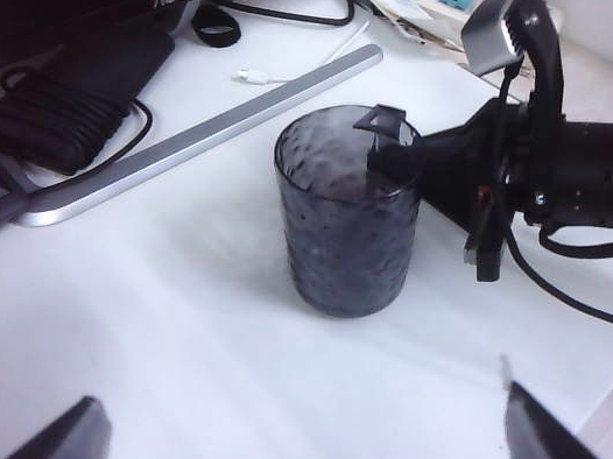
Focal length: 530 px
So how long's the black cup seen at (349, 161)? -> 118 millimetres.
Give your best guess for how wide the black cup seen at (349, 161) is. -> 65 millimetres.
What distance is the black cup seen at (349, 161) from the camera at? -> 279 millimetres.
